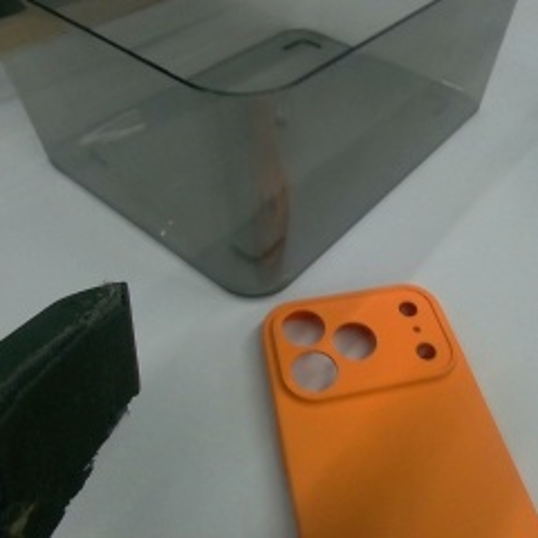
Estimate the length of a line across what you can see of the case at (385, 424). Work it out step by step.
Real size ≈ 7.3 cm
Edges: (282, 443), (487, 407)
Size in the image = √((487 - 282)² + (443 - 407)²) = 208 px
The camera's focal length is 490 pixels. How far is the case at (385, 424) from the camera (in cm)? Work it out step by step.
Distance from the camera = focal length · real size / size in the image = 490 · 7.3 / 208 = 17.2 cm
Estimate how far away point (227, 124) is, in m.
0.14
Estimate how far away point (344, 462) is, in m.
0.15
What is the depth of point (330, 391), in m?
0.17
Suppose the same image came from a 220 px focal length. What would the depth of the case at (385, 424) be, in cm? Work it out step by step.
Distance from the camera = focal length · real size / size in the image = 220 · 7.3 / 208 = 7.7 cm
